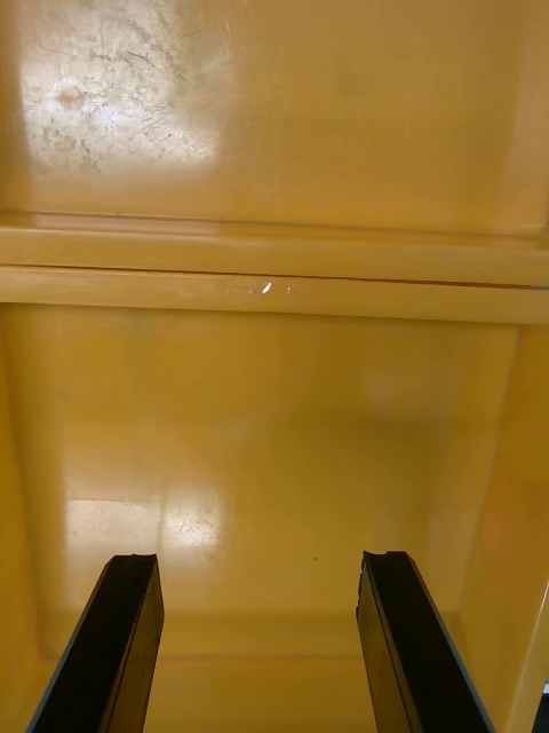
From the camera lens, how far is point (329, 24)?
21.5cm

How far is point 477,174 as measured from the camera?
9.38 inches

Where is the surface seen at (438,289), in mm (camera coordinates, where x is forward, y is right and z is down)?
(190, 74, -28)

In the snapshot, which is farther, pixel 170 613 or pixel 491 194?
pixel 170 613

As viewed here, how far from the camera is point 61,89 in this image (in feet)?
0.718

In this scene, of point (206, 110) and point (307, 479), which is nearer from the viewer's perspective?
point (206, 110)

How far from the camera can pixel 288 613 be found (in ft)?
1.044

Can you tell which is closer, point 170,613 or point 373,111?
point 373,111

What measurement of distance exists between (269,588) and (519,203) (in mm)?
289

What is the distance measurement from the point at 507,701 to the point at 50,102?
1.407ft

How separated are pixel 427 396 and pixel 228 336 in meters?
0.127

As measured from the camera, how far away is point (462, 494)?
297mm

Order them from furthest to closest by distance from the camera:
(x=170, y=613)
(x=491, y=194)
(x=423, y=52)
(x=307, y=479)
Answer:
(x=170, y=613)
(x=307, y=479)
(x=491, y=194)
(x=423, y=52)

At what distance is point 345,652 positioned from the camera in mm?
330

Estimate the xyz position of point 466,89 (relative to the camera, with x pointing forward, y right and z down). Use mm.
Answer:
(226, 103, -135)

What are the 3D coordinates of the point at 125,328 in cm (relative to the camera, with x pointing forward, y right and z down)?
(25.5, -7.8, -1.5)

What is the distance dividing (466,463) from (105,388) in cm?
23.1

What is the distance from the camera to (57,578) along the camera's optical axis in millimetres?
303

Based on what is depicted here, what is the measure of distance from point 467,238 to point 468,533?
0.651 ft

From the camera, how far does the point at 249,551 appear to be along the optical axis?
0.302m

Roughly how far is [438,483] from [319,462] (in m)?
0.082

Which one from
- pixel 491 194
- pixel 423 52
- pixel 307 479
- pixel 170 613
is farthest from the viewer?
pixel 170 613

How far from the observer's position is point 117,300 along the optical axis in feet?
0.612
